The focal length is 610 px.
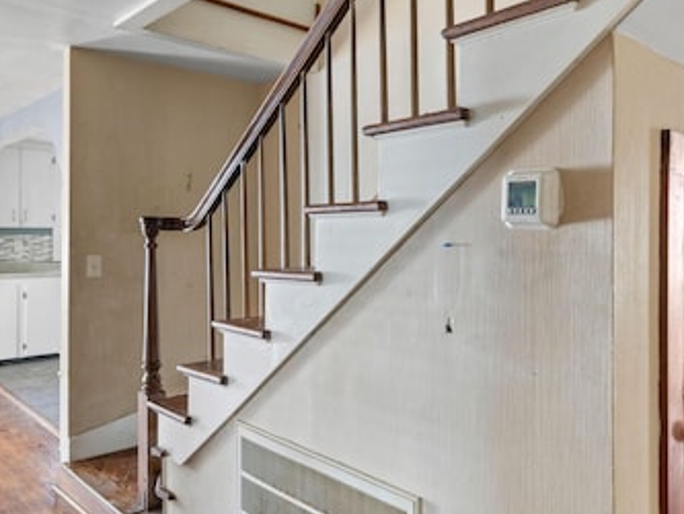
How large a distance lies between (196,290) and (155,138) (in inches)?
36.6

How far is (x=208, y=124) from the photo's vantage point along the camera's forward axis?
3.89m

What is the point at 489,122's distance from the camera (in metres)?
1.24

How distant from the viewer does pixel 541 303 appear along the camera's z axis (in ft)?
3.94

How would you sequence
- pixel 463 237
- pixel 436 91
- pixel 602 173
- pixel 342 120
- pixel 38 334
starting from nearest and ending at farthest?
pixel 602 173, pixel 463 237, pixel 436 91, pixel 342 120, pixel 38 334

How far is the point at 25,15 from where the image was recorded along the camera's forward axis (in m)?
2.94

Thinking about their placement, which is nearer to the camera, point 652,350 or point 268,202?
point 652,350

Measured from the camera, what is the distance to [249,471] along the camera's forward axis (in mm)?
2103

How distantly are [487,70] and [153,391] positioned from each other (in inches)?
83.5

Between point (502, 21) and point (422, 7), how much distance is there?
1940 mm

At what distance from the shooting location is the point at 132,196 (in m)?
3.63

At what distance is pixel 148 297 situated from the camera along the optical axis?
9.16ft

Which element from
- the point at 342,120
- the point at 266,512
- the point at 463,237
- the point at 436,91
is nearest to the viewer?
the point at 463,237

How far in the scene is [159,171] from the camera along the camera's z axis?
3719mm

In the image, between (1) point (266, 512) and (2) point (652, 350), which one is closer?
(2) point (652, 350)

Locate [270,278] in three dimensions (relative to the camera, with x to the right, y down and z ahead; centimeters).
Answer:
(-21, 7, 193)

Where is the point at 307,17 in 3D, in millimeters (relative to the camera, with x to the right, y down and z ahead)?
(-190, -1409, 3635)

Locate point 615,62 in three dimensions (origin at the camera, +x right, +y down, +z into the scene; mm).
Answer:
(501, -355, 1069)

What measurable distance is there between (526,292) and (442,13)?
2033mm

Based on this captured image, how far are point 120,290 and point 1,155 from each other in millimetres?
3812

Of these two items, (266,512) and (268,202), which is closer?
(266,512)

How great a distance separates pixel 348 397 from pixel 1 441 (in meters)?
3.59

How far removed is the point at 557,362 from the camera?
3.84 feet
